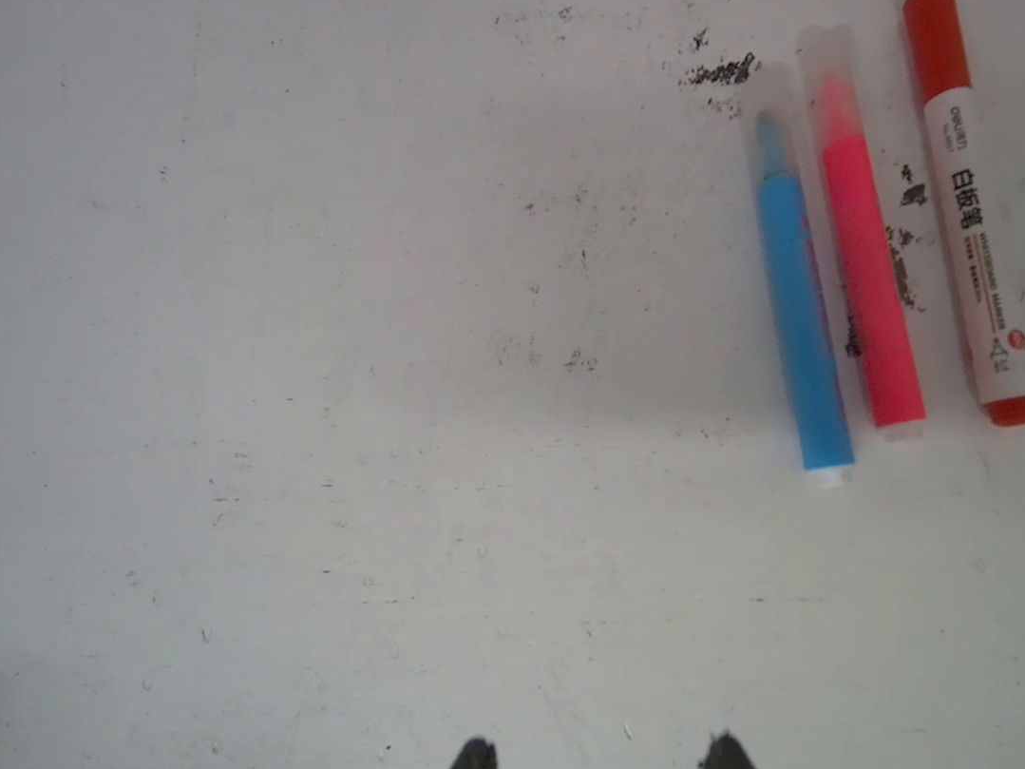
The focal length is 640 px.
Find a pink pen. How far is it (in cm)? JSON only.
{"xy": [892, 379], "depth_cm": 20.4}
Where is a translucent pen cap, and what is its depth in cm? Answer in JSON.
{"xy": [823, 43], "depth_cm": 23.5}
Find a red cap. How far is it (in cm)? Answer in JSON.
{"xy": [930, 11], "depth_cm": 22.1}
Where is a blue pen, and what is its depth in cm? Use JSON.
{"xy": [766, 98], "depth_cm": 23.3}
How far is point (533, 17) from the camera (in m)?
0.243
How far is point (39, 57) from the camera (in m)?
0.251
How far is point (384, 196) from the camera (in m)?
0.236
